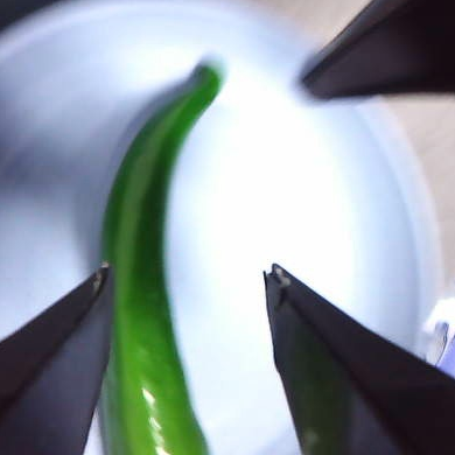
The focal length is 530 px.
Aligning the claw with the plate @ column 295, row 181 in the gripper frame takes 2.1 inches right and 1.1 inches down.
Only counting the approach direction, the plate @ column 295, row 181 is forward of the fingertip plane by 5.6 inches.
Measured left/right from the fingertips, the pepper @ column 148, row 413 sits 0.6 inches left.
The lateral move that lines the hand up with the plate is 2.1 inches right.
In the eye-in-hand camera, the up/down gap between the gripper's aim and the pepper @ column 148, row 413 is 3.2 inches down.
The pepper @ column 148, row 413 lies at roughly 7.8 inches from the camera.
